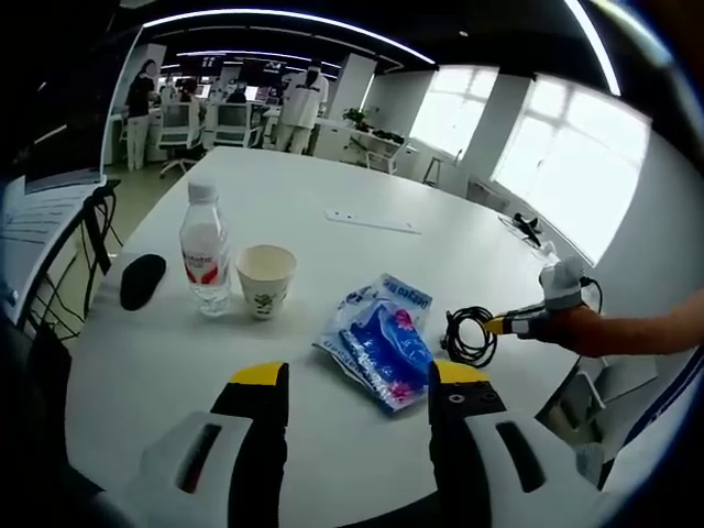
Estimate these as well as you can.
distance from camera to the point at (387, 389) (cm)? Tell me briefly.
In this image, the depth of the point at (387, 389) is roughly 24.3 cm.

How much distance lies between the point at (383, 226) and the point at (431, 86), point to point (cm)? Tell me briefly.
A string stretched from the point at (383, 226) to the point at (431, 86) would measure 472.4 cm.

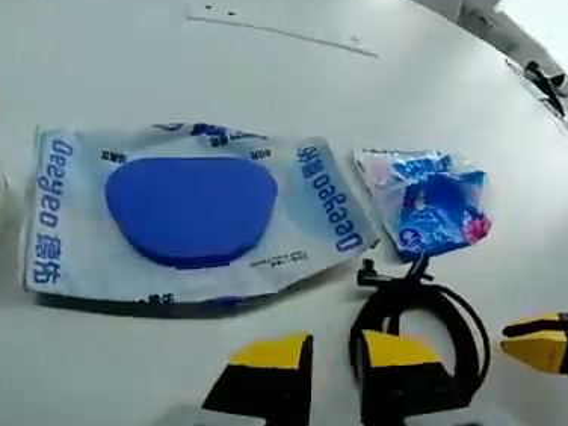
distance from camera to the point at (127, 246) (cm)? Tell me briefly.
In this image, the depth of the point at (127, 246) is roughly 16.0 cm.

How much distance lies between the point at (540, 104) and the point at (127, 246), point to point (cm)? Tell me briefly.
A string stretched from the point at (540, 104) to the point at (127, 246) would measure 125.0 cm.

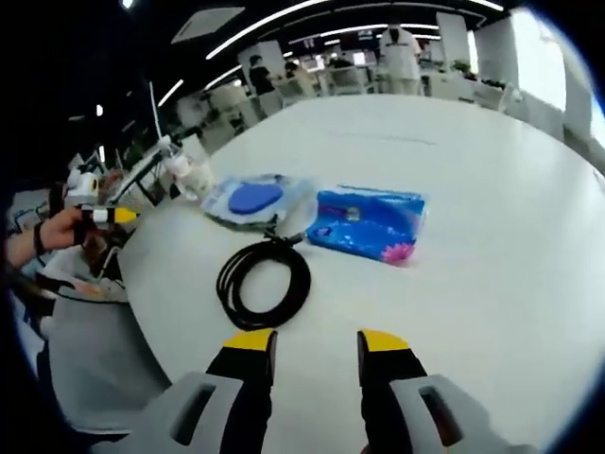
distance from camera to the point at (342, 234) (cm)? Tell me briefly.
In this image, the depth of the point at (342, 234) is roughly 22.7 cm.

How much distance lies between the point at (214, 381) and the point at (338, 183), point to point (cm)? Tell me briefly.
A string stretched from the point at (214, 381) to the point at (338, 183) would measure 29.5 cm.

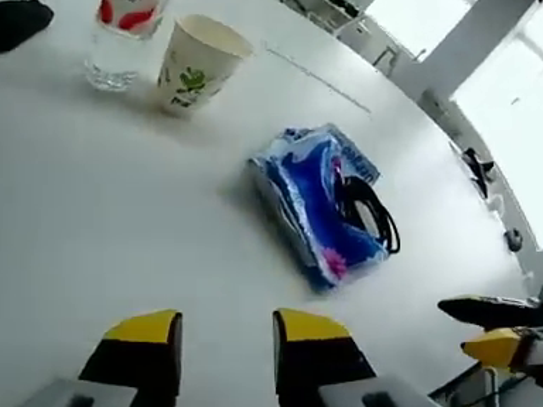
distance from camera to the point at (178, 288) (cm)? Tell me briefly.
In this image, the depth of the point at (178, 288) is roughly 17.4 cm.

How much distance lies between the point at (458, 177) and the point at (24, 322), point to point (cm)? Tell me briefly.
A string stretched from the point at (458, 177) to the point at (24, 322) would measure 124.5 cm.

